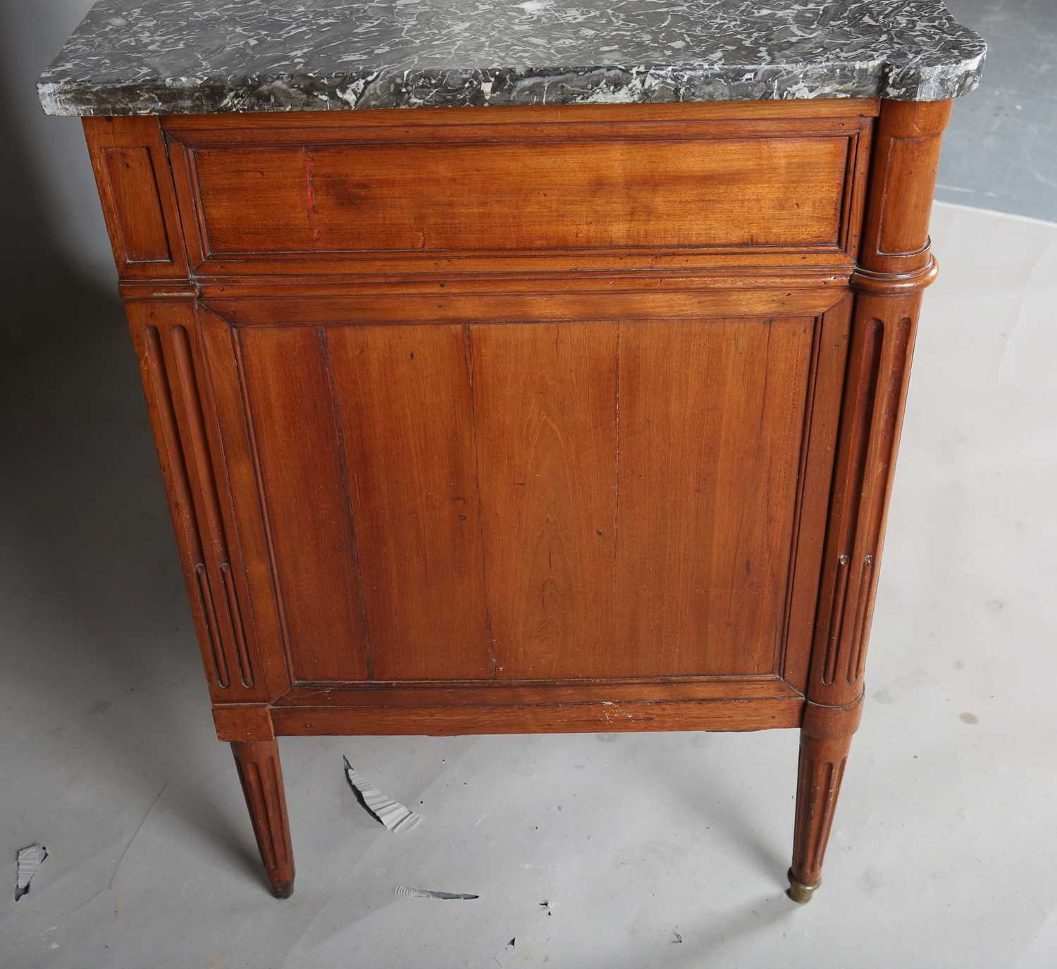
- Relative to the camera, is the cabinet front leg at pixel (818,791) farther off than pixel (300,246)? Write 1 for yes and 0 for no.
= 1
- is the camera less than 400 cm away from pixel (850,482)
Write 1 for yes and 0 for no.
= 1
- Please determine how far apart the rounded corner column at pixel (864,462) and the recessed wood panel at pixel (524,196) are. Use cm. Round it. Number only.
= 37
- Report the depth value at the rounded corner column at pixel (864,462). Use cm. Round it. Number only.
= 156
